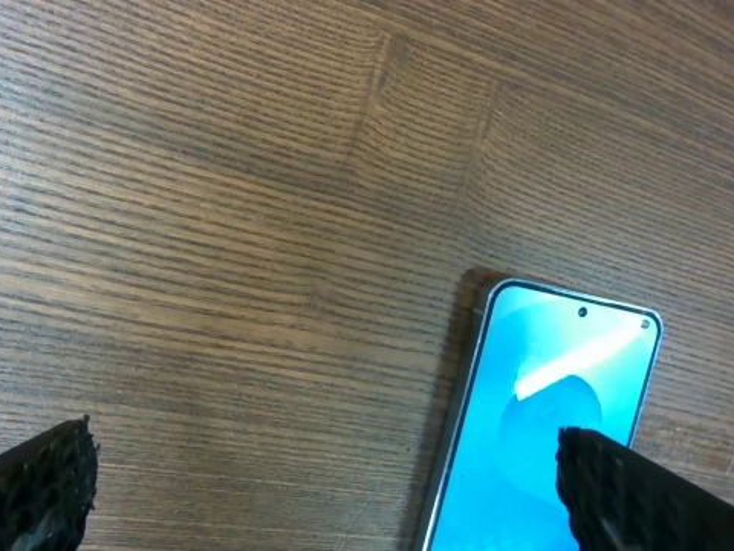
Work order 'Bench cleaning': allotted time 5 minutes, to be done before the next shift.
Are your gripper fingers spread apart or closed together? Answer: Spread apart
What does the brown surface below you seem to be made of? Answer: Wood
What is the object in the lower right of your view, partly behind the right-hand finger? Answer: A mobile phone
Work out how far pixel (713, 45) is from the camera's viewpoint. Answer: 18.1 cm
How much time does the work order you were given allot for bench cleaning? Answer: 5 minutes
Tell which is farther away: the phone @ (542, 421) or pixel (733, 213). Answer: pixel (733, 213)
Camera-to-pixel (513, 201) range? Answer: 16.1 cm
